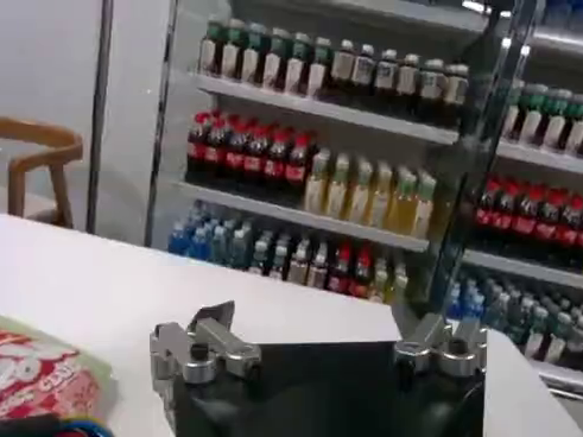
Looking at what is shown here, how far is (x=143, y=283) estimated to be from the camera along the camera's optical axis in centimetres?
51.9

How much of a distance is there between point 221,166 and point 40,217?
763 millimetres

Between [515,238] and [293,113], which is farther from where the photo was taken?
[293,113]

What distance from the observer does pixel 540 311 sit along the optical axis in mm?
1283

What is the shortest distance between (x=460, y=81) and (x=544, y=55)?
0.262 meters

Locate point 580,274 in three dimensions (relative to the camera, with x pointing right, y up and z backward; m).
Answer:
(0.931, -0.182, -1.219)

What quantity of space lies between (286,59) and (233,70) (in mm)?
179

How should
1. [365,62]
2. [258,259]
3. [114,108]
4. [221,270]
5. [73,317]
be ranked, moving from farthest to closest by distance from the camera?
[114,108], [258,259], [365,62], [221,270], [73,317]

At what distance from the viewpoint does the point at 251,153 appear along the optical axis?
1.327m

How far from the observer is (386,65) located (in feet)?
4.033

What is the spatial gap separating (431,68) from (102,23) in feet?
5.072

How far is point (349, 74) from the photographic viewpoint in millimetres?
1257

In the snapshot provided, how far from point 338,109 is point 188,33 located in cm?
53.0

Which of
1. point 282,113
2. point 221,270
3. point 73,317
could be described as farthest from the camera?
point 282,113

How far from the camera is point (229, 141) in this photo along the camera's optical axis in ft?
4.375

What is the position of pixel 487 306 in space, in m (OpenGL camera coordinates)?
(0.670, -0.302, -1.309)

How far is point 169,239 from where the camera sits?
1418 mm

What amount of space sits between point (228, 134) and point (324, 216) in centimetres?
42.6

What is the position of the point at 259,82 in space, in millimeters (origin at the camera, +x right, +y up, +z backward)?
(-105, 450, -1316)

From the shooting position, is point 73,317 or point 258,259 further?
point 258,259

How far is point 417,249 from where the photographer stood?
4.238ft

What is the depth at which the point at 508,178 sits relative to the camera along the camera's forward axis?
136.8cm

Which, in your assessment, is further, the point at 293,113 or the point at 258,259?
the point at 293,113
